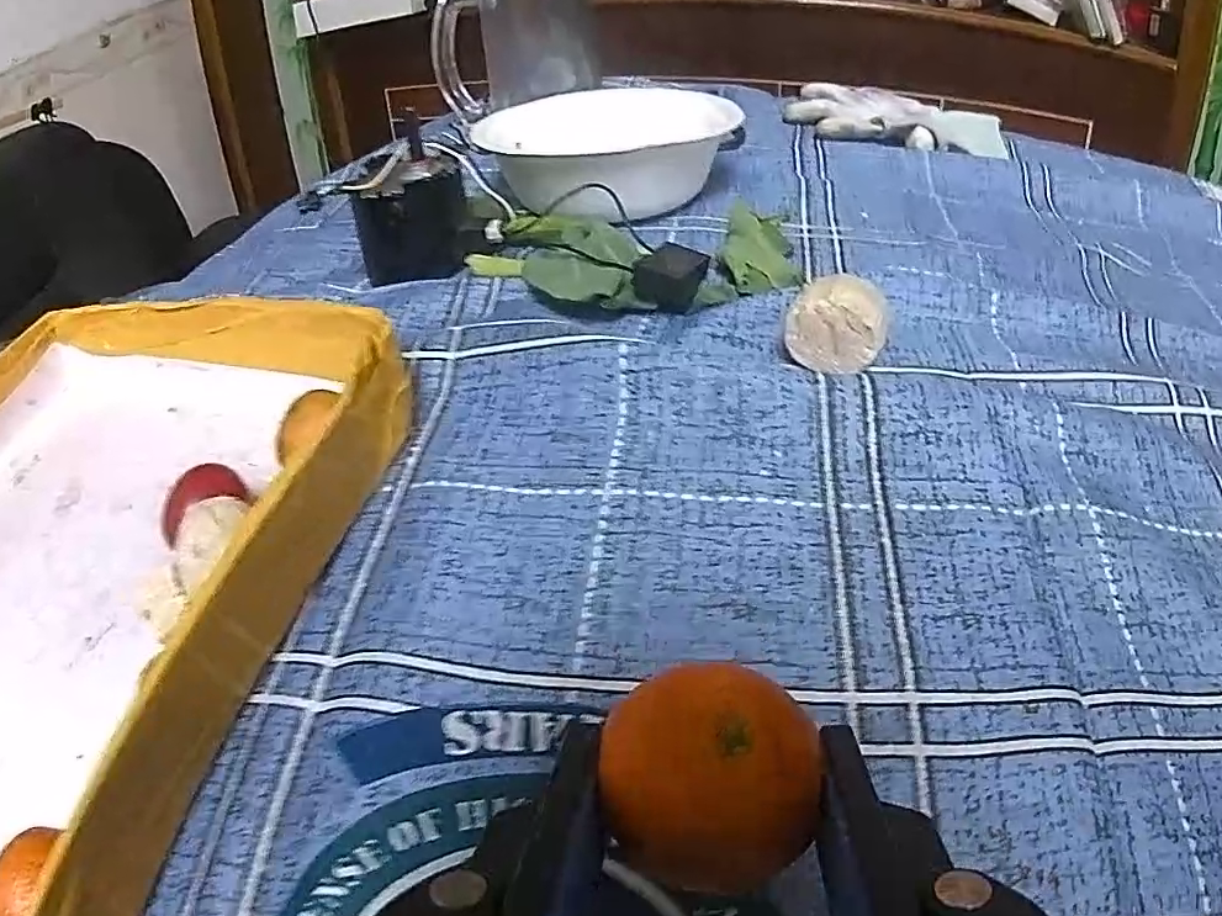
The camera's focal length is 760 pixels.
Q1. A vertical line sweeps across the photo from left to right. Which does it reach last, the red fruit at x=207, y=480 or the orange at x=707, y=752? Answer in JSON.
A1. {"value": "the orange"}

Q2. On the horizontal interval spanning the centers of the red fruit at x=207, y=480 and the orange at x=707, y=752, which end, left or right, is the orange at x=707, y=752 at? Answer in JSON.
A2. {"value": "right"}

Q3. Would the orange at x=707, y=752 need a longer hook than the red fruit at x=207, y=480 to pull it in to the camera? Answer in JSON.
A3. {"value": "no"}

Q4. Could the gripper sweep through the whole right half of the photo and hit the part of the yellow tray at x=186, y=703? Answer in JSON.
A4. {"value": "no"}

